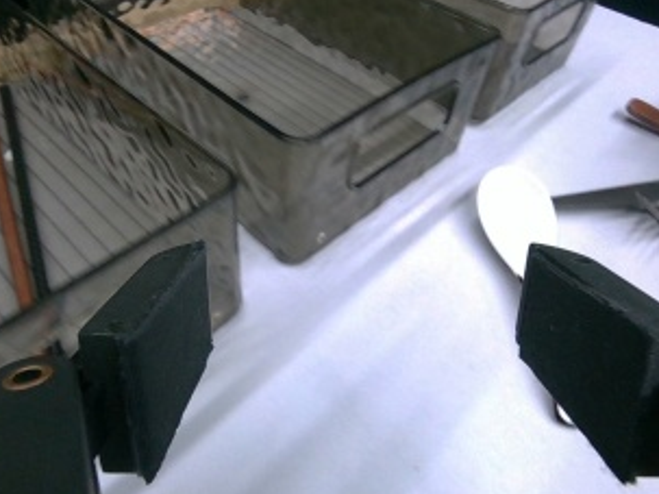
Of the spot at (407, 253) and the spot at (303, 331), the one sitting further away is the spot at (407, 253).
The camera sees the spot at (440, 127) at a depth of 26.5 cm.
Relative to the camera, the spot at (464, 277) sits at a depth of 24.0 cm.
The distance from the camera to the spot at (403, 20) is 29.7 cm.
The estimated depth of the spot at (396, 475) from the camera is 17.8 cm.
